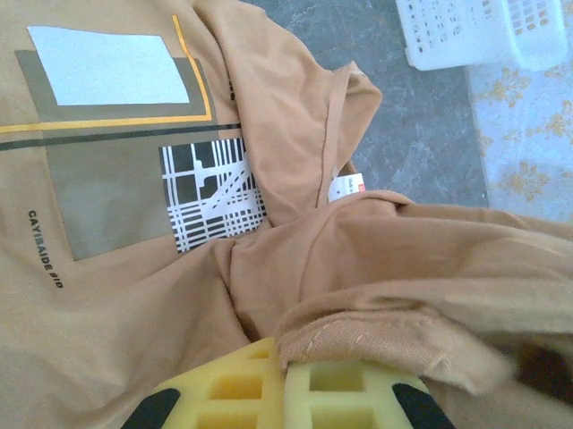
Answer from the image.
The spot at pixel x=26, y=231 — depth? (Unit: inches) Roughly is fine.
Around 6 in

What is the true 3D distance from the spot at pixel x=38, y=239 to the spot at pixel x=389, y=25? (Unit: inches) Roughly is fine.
Around 15 in

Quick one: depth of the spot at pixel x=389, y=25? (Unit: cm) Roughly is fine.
Around 37 cm

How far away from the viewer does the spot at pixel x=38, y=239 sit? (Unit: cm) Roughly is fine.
Around 15 cm

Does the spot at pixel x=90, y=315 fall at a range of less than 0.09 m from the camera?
No

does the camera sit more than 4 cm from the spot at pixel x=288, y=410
Yes

